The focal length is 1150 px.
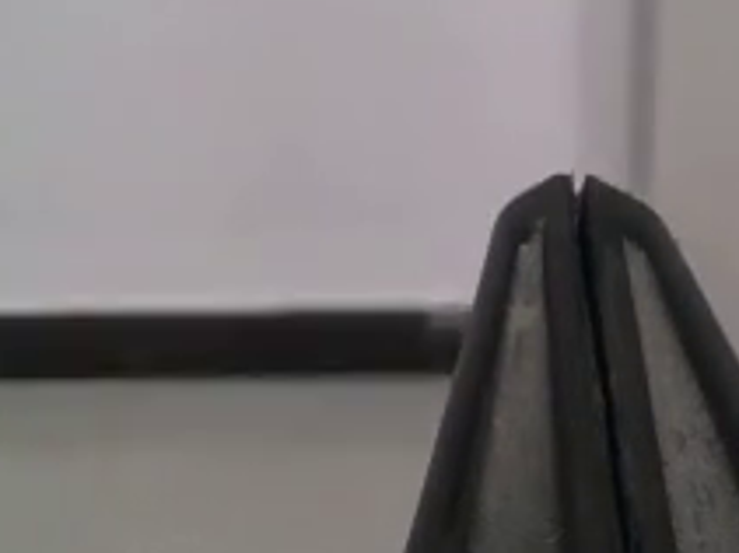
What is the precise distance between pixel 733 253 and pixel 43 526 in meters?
0.546

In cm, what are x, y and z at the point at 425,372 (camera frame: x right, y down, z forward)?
(4.5, 7.6, 91.0)

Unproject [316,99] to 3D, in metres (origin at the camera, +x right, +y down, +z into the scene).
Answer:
(-0.037, -0.125, 0.808)

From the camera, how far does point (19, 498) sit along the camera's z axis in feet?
2.860

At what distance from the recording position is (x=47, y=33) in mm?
804

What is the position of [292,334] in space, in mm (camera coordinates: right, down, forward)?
(-60, 45, 906)

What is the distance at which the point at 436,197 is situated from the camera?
0.838 meters

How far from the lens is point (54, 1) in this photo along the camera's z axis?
0.793 meters

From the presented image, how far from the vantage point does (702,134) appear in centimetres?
51.8

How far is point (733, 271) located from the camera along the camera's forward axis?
559 mm

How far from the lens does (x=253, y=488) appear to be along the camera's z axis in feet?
2.799

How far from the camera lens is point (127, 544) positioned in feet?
2.716

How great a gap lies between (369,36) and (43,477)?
0.411m

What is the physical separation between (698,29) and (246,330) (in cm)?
50.6

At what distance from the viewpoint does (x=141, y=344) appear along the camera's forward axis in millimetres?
925
